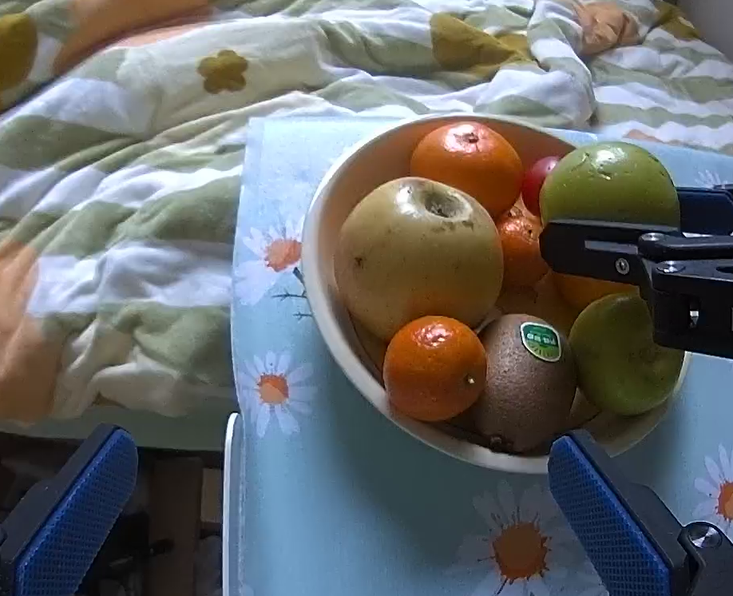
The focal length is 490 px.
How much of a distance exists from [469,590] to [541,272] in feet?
0.490

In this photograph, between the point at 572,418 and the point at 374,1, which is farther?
the point at 374,1

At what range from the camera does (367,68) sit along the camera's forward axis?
63.6cm

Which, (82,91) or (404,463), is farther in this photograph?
(82,91)

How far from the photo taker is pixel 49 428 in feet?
1.530

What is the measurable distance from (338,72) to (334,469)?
1.850 ft

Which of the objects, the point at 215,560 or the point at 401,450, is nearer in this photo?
the point at 401,450

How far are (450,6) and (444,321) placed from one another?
0.813 m

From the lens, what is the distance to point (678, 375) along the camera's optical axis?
0.577 ft

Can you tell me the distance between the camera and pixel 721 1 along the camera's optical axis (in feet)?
2.921

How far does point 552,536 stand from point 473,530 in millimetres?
38

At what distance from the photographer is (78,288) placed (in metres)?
0.431

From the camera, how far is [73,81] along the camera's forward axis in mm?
518

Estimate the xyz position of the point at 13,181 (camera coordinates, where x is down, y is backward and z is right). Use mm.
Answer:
(-142, -479, -431)

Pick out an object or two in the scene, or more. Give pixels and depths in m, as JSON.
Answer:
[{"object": "yellow apple", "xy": [416, 260], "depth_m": 0.180}, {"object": "kiwi", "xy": [524, 376], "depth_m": 0.176}, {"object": "rumpled floral quilt", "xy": [45, 176], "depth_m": 0.493}, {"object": "green apple", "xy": [612, 184], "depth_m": 0.152}, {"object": "cream bowl", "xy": [328, 312], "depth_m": 0.196}]

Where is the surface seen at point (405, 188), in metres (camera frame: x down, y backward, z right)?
(-0.044, -0.195, 0.016)

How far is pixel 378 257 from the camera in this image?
185mm

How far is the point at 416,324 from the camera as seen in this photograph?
6.70 inches
